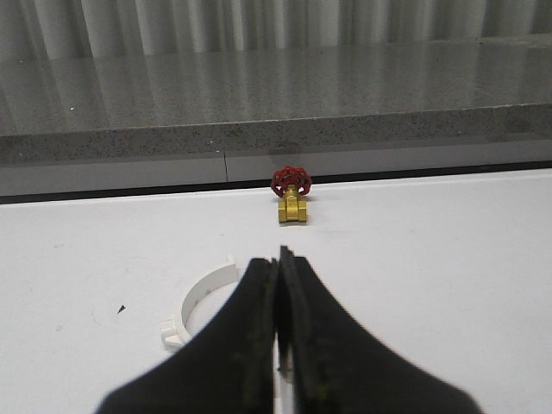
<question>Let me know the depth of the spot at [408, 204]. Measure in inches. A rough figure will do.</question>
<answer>21in.</answer>
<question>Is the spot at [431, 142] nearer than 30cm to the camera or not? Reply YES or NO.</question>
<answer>NO.</answer>
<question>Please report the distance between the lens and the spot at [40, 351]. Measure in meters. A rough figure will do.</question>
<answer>0.34m.</answer>
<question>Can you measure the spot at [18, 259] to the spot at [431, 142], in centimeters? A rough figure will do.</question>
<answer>52cm.</answer>
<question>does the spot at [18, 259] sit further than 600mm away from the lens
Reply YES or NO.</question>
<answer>NO.</answer>
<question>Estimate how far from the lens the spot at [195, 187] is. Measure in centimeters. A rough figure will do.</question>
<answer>60cm.</answer>
